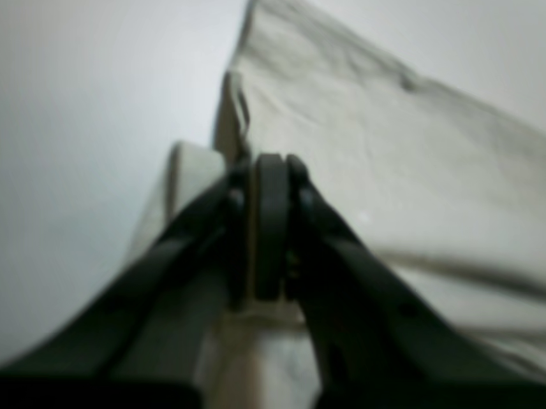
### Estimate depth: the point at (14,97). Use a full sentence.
In camera coordinates, the point at (14,97) has a depth of 11.7 cm.

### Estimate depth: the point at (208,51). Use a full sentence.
In camera coordinates, the point at (208,51) has a depth of 14.1 cm.

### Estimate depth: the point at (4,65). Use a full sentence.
In camera coordinates, the point at (4,65) has a depth of 11.8 cm.

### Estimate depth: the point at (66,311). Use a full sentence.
In camera coordinates, the point at (66,311) has a depth of 11.5 cm.

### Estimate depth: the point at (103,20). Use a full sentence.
In camera coordinates, the point at (103,20) has a depth of 12.9 cm.

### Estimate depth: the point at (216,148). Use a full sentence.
In camera coordinates, the point at (216,148) has a depth of 13.8 cm.

